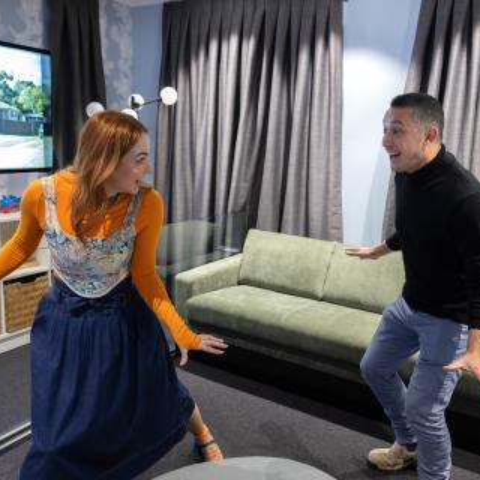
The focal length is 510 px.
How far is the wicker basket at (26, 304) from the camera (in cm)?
327.0
